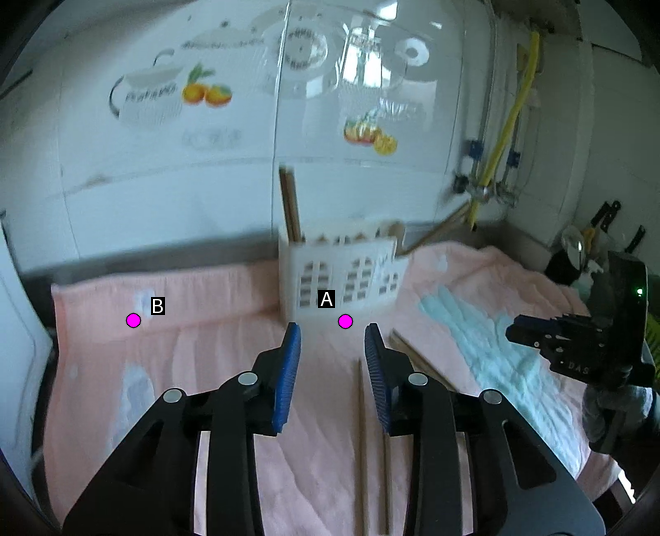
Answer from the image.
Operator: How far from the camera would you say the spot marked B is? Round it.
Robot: 0.29 meters
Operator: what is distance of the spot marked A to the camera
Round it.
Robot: 0.38 meters
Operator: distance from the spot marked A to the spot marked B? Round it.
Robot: 0.33 meters
